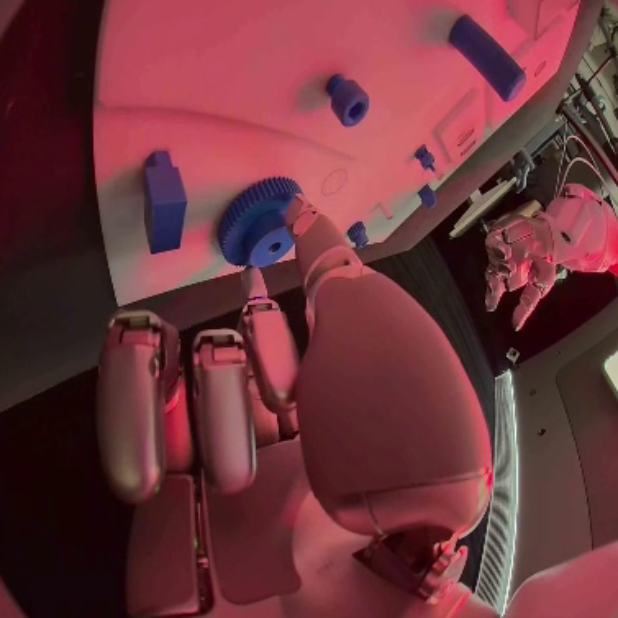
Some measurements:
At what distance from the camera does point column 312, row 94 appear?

3.1 in

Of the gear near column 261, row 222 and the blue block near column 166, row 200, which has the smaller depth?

the blue block

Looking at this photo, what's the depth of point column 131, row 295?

4.8 in

